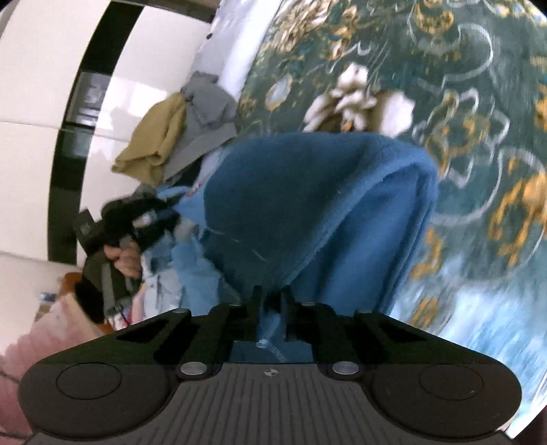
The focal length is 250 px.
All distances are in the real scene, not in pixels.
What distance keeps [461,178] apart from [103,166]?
194.1 centimetres

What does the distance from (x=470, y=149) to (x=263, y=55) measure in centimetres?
49.3

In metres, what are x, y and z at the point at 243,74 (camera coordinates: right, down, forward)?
(-0.063, -0.368, 0.505)

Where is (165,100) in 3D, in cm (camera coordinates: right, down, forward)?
(-25.9, -33.0, 53.1)

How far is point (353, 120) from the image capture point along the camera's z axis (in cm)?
23.8

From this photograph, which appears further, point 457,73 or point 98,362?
point 457,73

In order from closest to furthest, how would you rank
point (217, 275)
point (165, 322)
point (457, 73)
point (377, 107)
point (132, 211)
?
point (165, 322) < point (457, 73) < point (377, 107) < point (132, 211) < point (217, 275)

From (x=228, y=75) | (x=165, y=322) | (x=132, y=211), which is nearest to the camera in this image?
(x=165, y=322)

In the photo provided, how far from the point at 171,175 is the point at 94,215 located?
1.522m

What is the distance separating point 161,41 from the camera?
1292 mm

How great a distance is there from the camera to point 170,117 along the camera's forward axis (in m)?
0.514

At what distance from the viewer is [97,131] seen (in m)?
1.376

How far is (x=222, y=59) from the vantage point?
1.773 feet

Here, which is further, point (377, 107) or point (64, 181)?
point (64, 181)

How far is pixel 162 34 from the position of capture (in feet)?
4.159

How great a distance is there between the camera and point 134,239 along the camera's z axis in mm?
367

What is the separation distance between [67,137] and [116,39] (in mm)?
818

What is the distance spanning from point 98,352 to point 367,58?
0.324 meters

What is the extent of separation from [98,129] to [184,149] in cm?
143.9

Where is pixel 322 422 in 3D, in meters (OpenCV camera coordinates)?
(0.010, 0.035, 0.038)

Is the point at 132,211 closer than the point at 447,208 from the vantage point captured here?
No

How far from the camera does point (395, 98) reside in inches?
7.56

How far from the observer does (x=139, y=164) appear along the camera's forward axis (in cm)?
56.2
